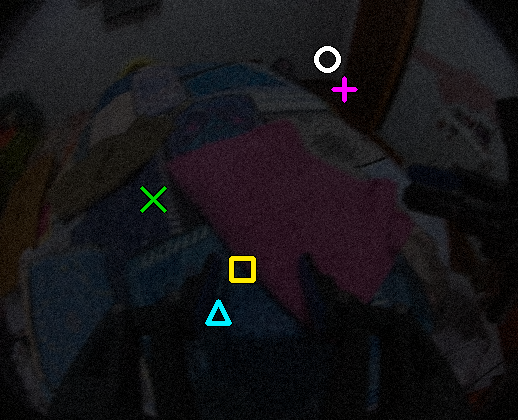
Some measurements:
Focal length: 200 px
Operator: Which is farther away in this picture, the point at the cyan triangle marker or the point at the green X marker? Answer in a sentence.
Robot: In terms of distance to the camera, between the point at the cyan triangle marker and the point at the green X marker the larger belongs to the point at the green X marker.
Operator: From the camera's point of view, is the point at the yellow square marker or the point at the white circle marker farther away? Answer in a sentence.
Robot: Between the point at the white circle marker and the point at the yellow square marker, the greater distance from the camera belongs to the point at the white circle marker.
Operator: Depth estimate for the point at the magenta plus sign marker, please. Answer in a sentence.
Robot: The distance from the camera to the point at the magenta plus sign marker is 1.91 m.
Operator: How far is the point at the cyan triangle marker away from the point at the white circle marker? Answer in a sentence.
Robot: Measured point to point, the point at the cyan triangle marker and the point at the white circle marker are 2.44 m apart.
